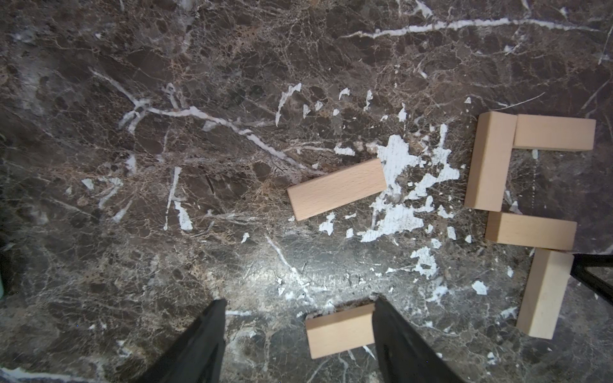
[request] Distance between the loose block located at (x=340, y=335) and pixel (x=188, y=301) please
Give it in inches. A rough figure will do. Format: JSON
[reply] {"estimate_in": 6}
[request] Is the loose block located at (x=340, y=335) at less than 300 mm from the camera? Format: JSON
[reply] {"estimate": true}
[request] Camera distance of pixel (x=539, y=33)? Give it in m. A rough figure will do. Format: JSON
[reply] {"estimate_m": 0.22}
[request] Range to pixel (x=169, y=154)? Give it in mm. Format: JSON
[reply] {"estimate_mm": 192}
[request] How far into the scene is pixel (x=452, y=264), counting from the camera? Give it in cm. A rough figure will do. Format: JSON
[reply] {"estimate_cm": 23}
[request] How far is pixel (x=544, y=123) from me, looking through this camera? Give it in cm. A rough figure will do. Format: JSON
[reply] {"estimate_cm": 21}
